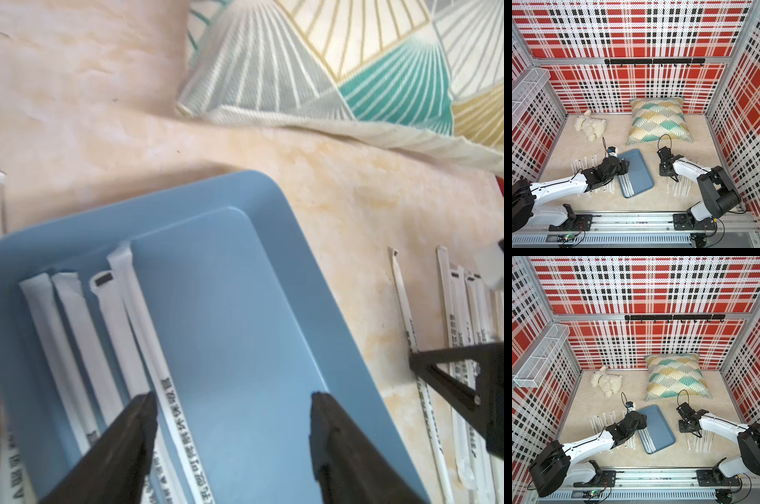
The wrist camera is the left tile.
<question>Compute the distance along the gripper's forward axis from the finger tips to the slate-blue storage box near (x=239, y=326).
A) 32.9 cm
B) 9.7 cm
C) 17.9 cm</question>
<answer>B)</answer>
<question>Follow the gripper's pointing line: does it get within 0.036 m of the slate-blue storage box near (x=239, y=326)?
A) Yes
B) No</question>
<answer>B)</answer>
